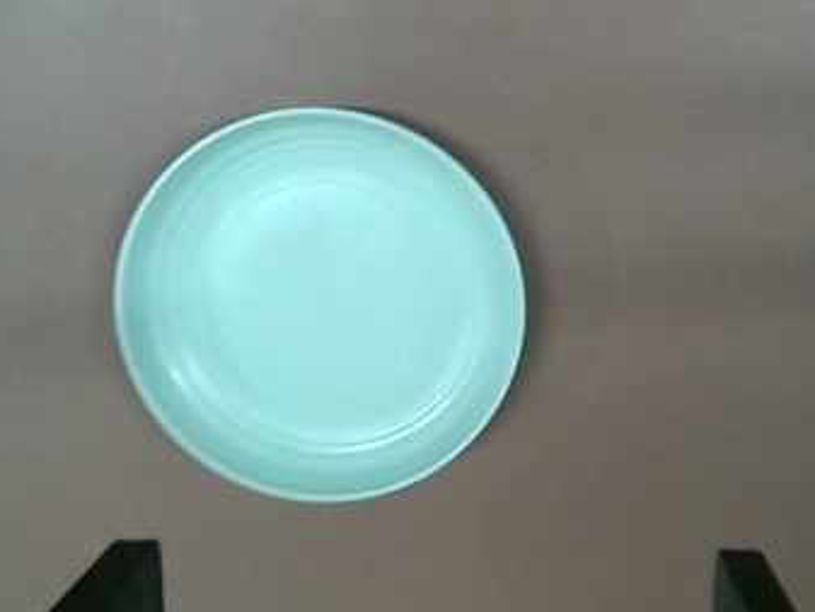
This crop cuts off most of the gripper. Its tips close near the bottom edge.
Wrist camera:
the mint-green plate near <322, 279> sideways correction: Left: 0.080 meters.
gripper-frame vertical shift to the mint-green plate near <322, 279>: Up: 0.014 meters.
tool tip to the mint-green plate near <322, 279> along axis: 0.317 meters.
